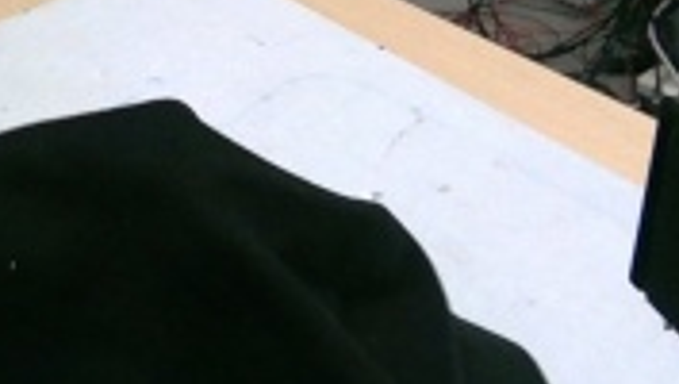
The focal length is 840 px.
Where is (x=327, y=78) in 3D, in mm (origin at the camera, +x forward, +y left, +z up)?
(475, 8, 64)

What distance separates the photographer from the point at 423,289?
0.761ft

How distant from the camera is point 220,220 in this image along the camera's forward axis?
17.6cm

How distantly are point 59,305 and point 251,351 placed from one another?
0.140 ft

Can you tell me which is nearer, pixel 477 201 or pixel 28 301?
pixel 28 301

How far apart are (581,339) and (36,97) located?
30.3 centimetres

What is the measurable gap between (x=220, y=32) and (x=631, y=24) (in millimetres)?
1207

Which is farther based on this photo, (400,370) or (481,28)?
(481,28)

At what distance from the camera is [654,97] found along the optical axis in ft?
4.874

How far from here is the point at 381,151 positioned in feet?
1.414

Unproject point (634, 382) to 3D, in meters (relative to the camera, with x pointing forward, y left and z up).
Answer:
(0.342, -0.105, -0.068)

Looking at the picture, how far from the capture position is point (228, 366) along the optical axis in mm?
181

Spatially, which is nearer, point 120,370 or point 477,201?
point 120,370

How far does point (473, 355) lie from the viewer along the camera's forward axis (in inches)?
12.56

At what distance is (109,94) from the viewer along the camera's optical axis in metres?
0.460

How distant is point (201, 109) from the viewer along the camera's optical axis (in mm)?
452

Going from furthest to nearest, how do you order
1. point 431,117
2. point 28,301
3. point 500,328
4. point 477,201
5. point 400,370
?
point 431,117
point 477,201
point 500,328
point 400,370
point 28,301

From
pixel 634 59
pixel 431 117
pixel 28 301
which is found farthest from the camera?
pixel 634 59

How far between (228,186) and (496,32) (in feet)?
5.065

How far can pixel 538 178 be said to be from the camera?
419 mm

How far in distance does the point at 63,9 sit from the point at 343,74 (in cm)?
19.8

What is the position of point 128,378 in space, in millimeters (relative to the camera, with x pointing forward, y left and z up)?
(182, 46, -41)

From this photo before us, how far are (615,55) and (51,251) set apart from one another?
149.0cm
